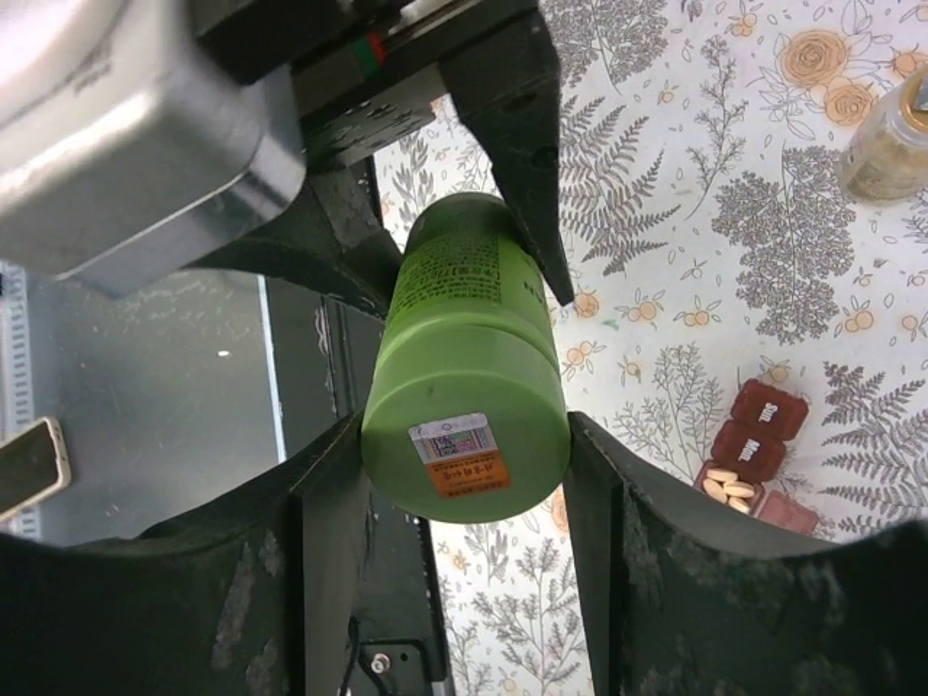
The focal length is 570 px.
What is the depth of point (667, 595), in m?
0.069
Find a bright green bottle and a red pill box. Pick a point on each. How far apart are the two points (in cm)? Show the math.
Bright green bottle: pixel (466, 434), depth ≈ 12.8 cm
Red pill box: pixel (764, 406), depth ≈ 35.4 cm
Gap in the image plane ≈ 18.6 cm
Depth gap = 35.4 - 12.8 = 22.6 cm
Total distance = √(gap in the image plane² + depth gap²) = √(18.6² + 22.6²) = 29.3 cm
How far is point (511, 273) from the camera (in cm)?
16.3
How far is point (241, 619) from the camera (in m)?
0.066
